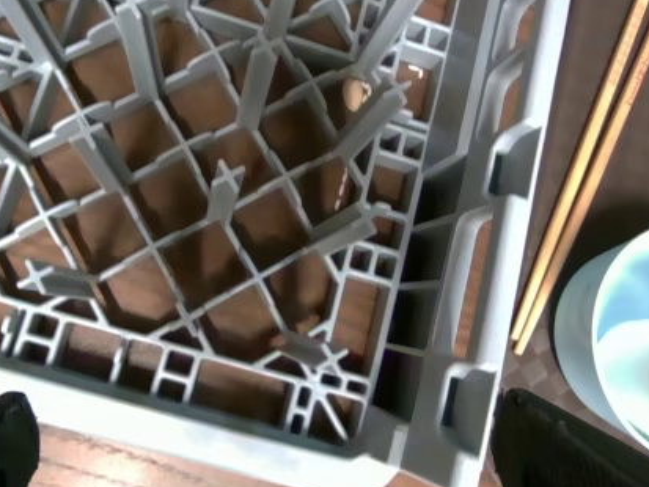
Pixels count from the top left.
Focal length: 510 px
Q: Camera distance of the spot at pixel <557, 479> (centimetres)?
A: 8.2 centimeters
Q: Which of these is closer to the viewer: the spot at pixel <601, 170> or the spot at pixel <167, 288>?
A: the spot at pixel <167, 288>
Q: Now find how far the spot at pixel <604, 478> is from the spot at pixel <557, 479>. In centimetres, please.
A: 1.1 centimeters
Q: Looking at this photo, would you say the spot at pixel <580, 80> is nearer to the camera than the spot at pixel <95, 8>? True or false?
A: false
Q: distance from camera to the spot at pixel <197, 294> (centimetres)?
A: 26.2 centimeters
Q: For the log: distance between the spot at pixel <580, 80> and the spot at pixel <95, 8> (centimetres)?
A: 28.9 centimeters
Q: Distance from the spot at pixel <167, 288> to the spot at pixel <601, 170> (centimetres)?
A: 26.1 centimeters
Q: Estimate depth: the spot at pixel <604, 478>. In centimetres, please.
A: 7.2 centimeters
